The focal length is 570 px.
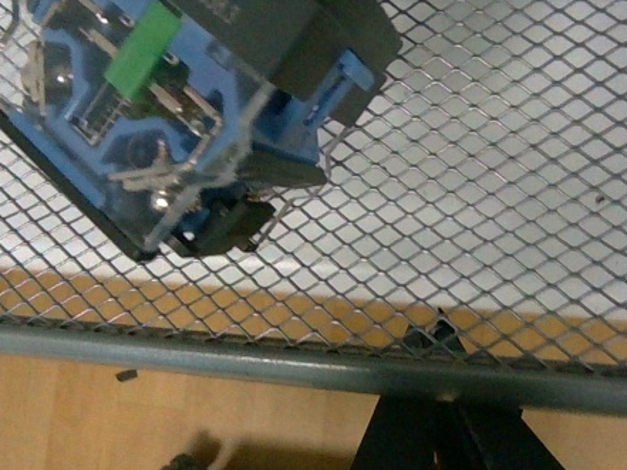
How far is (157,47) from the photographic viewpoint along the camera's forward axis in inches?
2.91

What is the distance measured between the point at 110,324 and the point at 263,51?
5.2cm

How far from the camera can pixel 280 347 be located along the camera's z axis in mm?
86

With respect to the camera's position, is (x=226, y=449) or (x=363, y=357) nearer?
(x=363, y=357)

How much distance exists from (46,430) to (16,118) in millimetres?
998

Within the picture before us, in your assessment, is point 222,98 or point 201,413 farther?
point 201,413

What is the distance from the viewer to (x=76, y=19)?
0.079m

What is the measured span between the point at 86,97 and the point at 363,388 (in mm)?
56

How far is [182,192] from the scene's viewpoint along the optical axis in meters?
0.077

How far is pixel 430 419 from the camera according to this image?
7.5cm

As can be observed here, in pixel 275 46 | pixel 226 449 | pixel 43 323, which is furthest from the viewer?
pixel 226 449

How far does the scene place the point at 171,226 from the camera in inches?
3.11

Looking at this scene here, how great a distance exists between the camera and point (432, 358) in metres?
0.082

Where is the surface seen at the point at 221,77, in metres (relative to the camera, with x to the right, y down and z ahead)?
(-0.012, -0.020, 0.071)

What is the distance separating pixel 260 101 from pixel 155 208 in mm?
21

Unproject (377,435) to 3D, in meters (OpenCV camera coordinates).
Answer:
(0.008, 0.025, 0.073)

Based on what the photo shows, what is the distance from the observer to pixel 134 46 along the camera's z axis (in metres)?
0.075

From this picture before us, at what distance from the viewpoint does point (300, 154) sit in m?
0.084

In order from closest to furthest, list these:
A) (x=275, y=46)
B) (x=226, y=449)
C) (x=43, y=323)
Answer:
(x=275, y=46) → (x=43, y=323) → (x=226, y=449)

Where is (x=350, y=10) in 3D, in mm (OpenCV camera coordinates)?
(5, -29, 72)

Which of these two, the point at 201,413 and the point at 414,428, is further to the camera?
the point at 201,413

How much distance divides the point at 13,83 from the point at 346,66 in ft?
0.159
